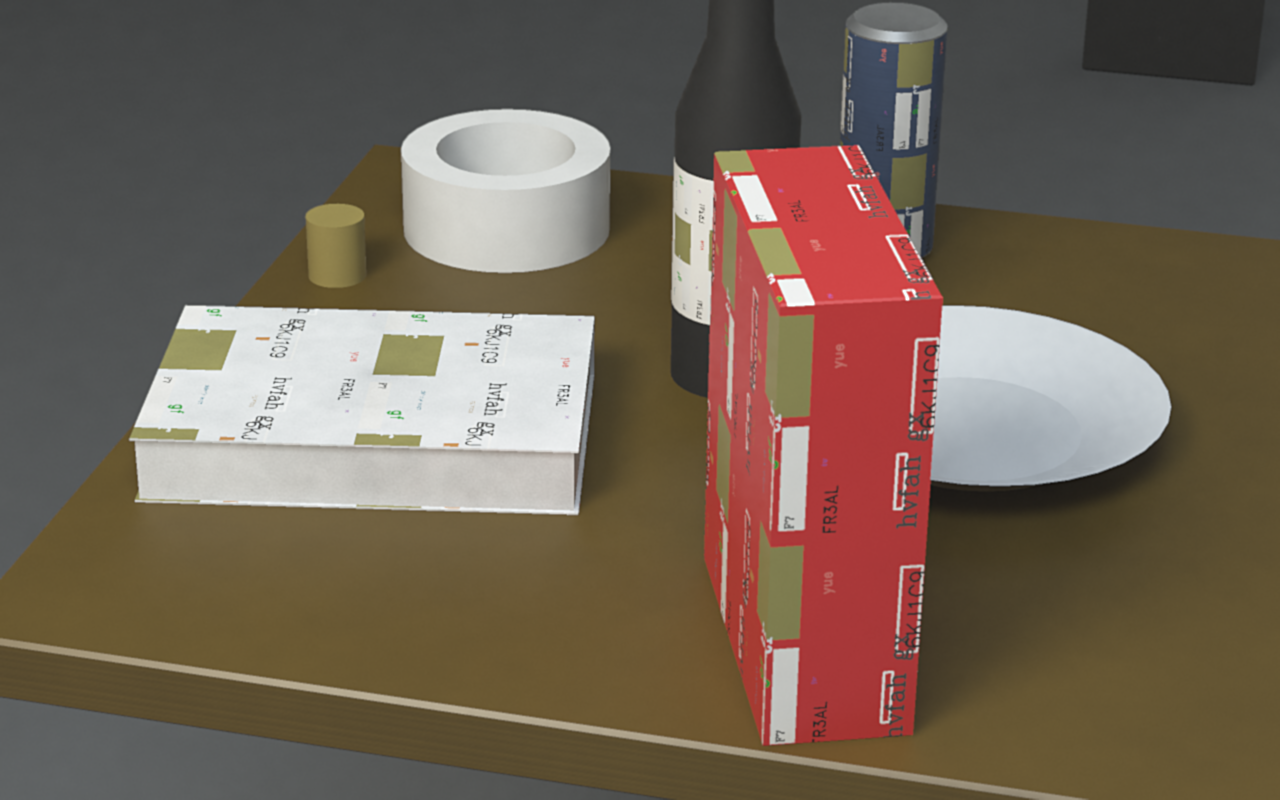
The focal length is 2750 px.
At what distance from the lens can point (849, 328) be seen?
3.284 feet

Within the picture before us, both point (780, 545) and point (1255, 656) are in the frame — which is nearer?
point (780, 545)

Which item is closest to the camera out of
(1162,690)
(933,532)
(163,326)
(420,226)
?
(1162,690)

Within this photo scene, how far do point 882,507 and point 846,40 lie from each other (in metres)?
0.462

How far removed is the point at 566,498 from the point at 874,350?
10.62 inches

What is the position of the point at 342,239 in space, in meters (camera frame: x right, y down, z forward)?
(-0.156, -0.084, 1.438)

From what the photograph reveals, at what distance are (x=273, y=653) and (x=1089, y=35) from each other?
106.42 inches

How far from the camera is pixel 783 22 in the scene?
3846 mm

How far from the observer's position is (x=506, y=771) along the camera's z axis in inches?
43.79

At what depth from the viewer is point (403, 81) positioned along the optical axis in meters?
3.629

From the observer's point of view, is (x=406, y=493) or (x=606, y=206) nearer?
(x=406, y=493)

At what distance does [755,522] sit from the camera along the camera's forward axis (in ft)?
3.511

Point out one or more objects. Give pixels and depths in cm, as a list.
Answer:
- cylinder [336, 245]: 143.9 cm
- can [897, 106]: 143.2 cm

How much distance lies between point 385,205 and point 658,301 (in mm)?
195

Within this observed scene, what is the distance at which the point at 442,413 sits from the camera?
125.7 cm

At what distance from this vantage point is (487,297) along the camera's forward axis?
1.442m

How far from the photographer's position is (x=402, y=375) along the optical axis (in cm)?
129.0

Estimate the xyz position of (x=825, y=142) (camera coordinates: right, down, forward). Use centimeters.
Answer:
(23.3, -32.4, 345.8)
